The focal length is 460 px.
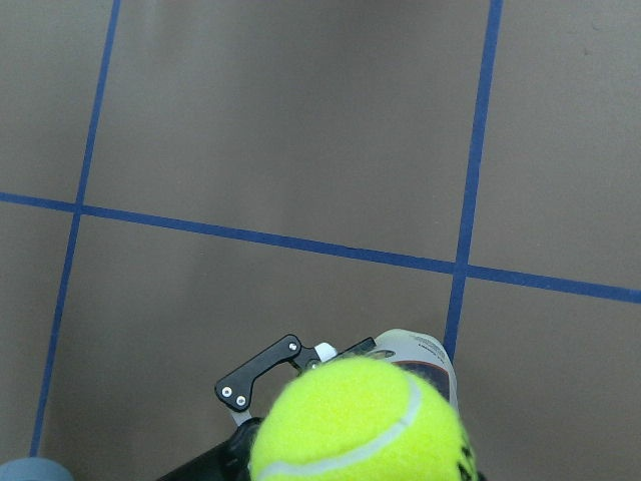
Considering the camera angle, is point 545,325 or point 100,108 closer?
point 545,325

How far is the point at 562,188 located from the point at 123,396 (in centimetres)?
44.9

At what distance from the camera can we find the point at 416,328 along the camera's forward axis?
0.39 m

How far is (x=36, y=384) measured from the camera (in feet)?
1.64

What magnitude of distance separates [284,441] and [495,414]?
0.30 metres

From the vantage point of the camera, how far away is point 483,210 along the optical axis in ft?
1.25

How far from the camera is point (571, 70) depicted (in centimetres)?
37.0

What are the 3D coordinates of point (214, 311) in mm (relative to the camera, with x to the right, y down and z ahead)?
(-102, 69, 444)

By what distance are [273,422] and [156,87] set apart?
442 millimetres

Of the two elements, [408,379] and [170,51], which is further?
[170,51]

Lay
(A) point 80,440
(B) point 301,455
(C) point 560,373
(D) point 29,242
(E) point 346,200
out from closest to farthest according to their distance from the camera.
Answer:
(B) point 301,455 → (C) point 560,373 → (E) point 346,200 → (A) point 80,440 → (D) point 29,242

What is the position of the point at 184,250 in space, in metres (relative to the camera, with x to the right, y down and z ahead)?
(-0.135, 0.011, 0.459)

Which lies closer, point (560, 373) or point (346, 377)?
point (346, 377)

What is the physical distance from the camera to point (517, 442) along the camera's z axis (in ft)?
1.18

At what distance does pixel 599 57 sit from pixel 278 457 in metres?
0.39

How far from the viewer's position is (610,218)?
35.3 centimetres

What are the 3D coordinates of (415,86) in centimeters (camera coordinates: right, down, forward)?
(8.3, -13.4, 40.5)

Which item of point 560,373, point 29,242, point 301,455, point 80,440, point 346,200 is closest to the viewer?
point 301,455

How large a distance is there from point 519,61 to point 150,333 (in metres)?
0.42

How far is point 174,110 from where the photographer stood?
1.562ft

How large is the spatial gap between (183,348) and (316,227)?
6.97 inches

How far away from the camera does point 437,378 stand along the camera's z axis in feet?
0.85

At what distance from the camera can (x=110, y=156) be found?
0.49 meters
